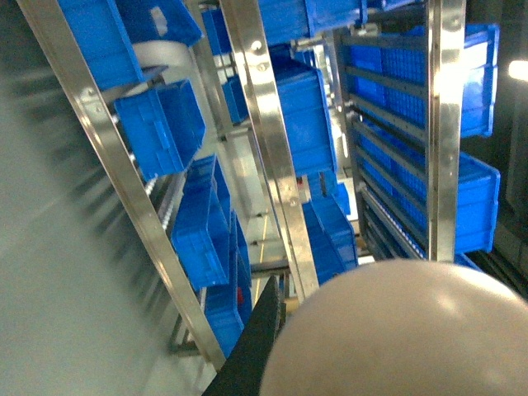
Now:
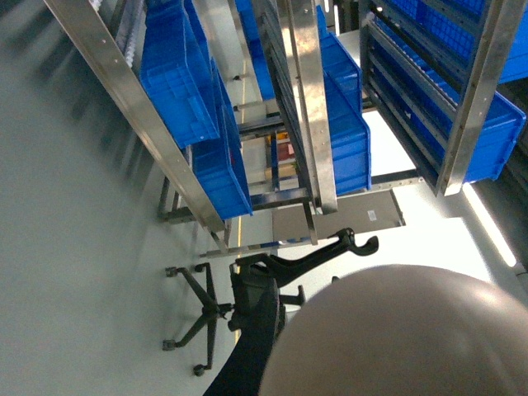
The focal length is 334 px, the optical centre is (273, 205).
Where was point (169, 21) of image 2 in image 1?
[200, 192]
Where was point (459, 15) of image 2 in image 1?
[419, 200]
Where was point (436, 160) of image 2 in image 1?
hidden
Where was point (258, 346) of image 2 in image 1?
on the gripper
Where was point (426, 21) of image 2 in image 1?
[402, 197]
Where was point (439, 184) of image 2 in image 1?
hidden
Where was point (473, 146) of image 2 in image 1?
hidden
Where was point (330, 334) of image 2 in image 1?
on the gripper
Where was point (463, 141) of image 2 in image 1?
hidden
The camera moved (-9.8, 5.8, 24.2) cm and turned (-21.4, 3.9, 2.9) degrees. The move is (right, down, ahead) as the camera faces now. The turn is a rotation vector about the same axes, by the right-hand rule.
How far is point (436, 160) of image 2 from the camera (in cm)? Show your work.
Same point in image 1: hidden, so can't triangulate
Estimated depth ≈ 153.6 cm
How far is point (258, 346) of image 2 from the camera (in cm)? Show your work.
Same point in image 1: it moves with the camera, so can't triangulate
Estimated depth ≈ 9.5 cm
